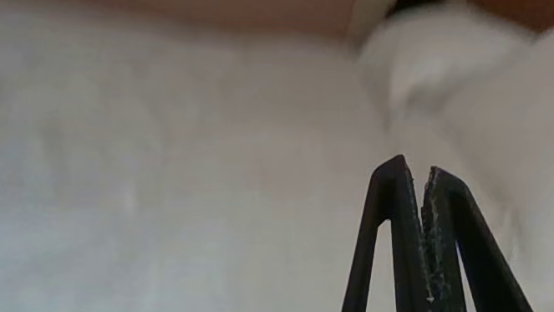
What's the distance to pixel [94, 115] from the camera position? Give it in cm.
110

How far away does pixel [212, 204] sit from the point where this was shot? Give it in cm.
69

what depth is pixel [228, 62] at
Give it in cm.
156

